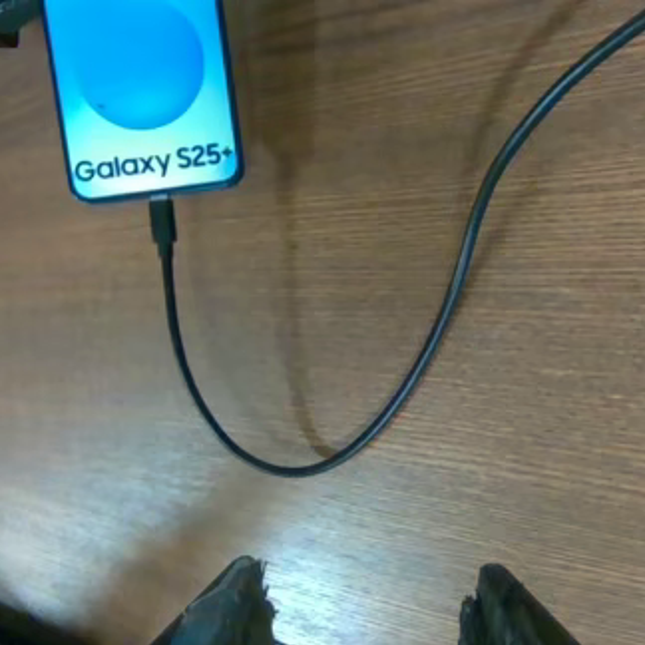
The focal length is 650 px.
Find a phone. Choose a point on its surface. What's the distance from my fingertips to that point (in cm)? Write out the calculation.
Where the fingertips would meet: pixel (371, 593), depth ~ 9.5 cm
Phone: pixel (142, 68), depth ~ 26.4 cm
Ahead = object depth - fingertip depth = 26.4 - 9.5 = 16.9 cm
Right of the fingertips ~ -9.5 cm
Down from the fingertips ~ -15.3 cm
Distance = sqrt(ahead**2 + right**2 + down**2) = sqrt(16.9**2 + (-9.5)**2 + (-15.3)**2) = 24.7 cm
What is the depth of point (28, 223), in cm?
40.4
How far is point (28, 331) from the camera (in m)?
0.407
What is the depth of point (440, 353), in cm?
25.6
